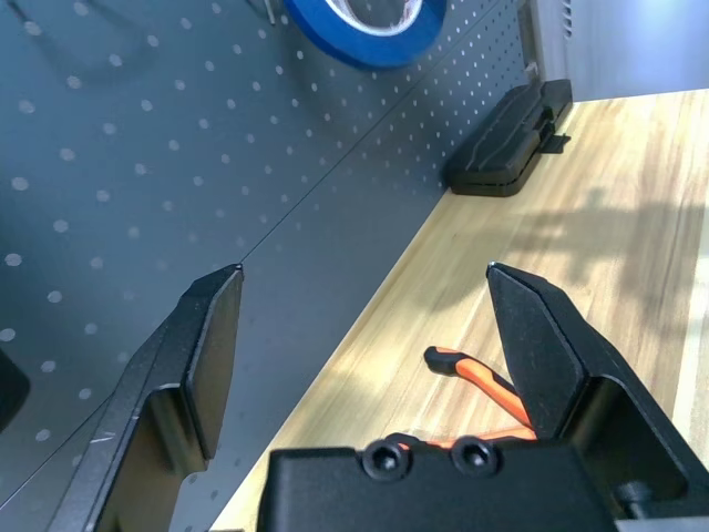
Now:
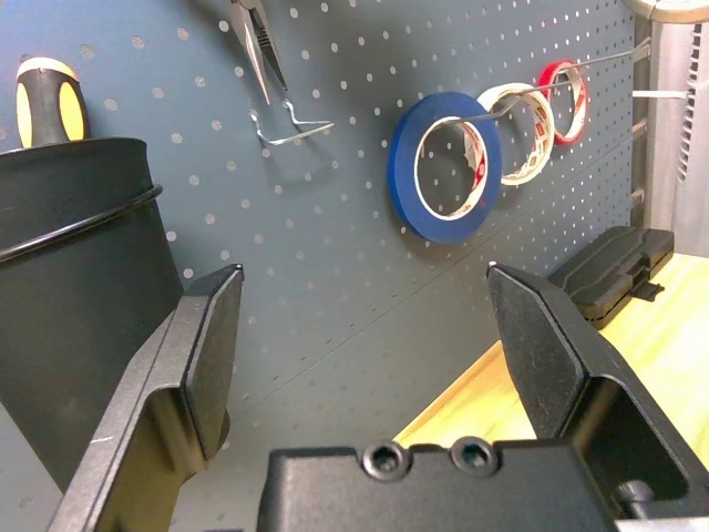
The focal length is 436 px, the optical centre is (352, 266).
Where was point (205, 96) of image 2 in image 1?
out of view
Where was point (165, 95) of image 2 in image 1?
out of view
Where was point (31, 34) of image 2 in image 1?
out of view
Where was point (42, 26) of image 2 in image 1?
out of view
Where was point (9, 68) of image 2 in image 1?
out of view
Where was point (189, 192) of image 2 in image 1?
out of view
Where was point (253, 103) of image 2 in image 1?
out of view
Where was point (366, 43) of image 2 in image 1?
out of view
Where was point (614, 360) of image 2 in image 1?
on the gripper
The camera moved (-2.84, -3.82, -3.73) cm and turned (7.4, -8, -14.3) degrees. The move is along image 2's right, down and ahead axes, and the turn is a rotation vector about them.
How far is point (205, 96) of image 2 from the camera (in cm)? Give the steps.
Match in image 1: out of view, so can't triangulate
Depth ~ 23.4 cm
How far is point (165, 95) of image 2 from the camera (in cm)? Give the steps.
Match in image 1: out of view, so can't triangulate
Depth ~ 22.3 cm
